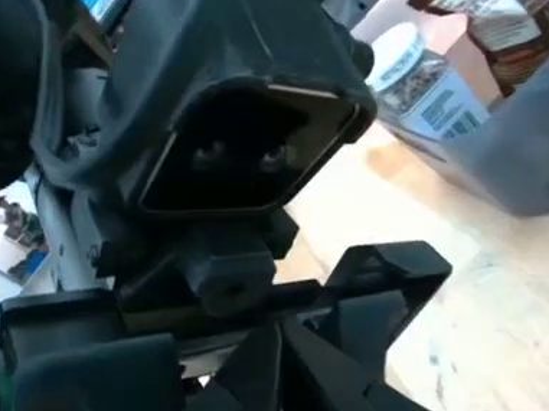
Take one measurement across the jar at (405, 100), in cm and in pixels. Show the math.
True span ≈ 5.3 cm
Edge pixels: (382, 121), (448, 65)
Span in the image = √((448 - 382)² + (121 - 65)²) = 87 px
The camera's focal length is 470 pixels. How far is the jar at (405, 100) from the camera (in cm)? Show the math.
Distance from the camera = focal length × true span / span in the image = 470 × 5.3 / 87 = 28.6 cm
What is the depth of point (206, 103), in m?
0.097
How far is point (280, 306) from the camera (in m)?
0.140
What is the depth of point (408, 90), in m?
0.289
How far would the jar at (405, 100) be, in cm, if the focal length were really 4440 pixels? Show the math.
Distance from the camera = focal length × true span / span in the image = 4440 × 5.3 / 87 = 270.5 cm
